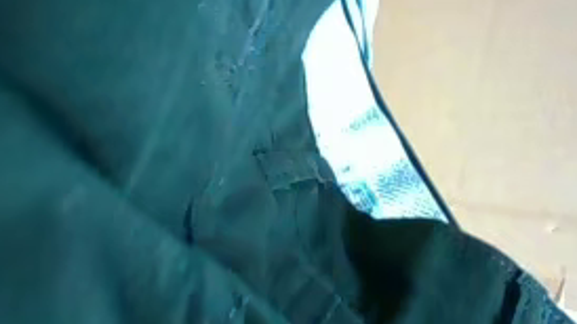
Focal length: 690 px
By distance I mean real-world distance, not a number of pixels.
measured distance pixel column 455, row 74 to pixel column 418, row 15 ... 9.6 centimeters
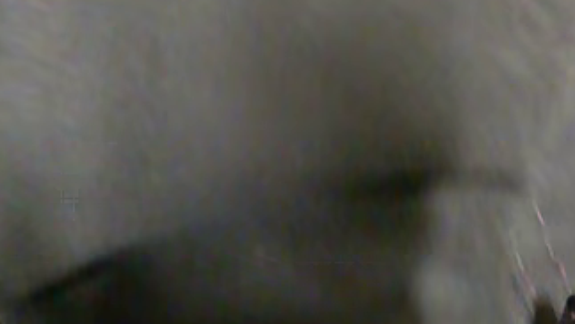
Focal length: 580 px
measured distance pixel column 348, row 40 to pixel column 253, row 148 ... 3.3 centimeters
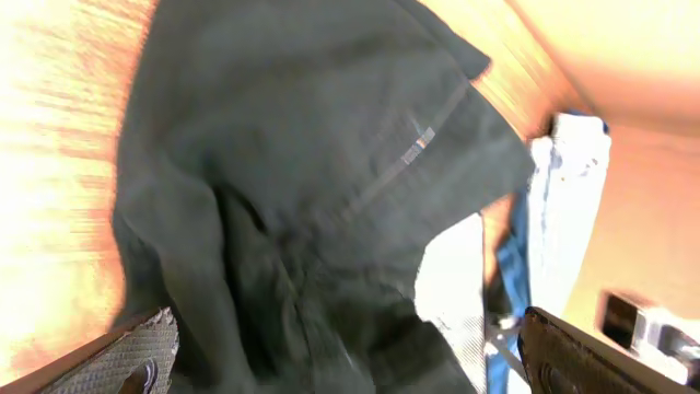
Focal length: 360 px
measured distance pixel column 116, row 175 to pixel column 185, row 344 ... 8.5 centimeters
